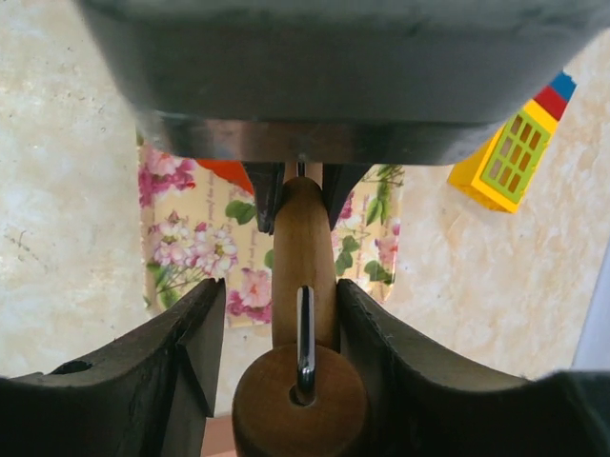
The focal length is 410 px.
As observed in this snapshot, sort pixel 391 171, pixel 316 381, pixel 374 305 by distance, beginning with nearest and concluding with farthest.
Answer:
pixel 316 381, pixel 374 305, pixel 391 171

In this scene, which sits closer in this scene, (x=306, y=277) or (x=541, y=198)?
(x=306, y=277)

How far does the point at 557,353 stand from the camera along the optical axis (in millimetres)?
515

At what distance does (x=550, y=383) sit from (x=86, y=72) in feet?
0.994

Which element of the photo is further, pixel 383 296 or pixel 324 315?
pixel 383 296

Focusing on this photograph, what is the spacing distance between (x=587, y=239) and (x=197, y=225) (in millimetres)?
454

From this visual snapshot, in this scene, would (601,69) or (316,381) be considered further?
(601,69)

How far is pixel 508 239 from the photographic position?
0.444 meters

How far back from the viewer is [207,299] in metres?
0.118

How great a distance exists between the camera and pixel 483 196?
38.7 cm

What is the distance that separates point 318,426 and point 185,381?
32 mm

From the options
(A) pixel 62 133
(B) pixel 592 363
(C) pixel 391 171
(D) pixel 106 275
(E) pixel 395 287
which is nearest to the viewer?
(A) pixel 62 133

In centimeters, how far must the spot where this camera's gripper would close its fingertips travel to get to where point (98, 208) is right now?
19.2

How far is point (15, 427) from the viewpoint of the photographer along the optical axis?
0.040 m

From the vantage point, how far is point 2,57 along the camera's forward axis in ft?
0.800

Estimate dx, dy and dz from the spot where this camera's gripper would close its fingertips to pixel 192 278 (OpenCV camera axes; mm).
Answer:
(-77, 17, 165)

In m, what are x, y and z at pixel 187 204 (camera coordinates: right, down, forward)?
(-0.087, -0.018, 0.301)

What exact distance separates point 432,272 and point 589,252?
0.761ft

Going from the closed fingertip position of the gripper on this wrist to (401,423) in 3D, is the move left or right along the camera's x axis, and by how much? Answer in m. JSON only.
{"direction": "right", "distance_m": 0.026}

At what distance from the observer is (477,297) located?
0.442 metres

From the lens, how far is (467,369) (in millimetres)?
74

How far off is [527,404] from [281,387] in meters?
0.062

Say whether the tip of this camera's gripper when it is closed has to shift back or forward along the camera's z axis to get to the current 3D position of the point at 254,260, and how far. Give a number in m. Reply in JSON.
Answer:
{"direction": "forward", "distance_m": 0.182}

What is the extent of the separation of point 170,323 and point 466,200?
1.210 feet

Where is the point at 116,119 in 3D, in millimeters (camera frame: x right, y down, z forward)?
(-128, -74, 275)

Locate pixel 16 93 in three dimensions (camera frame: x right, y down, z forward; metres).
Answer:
(-0.181, -0.085, 0.250)

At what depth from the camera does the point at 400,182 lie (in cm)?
36.8
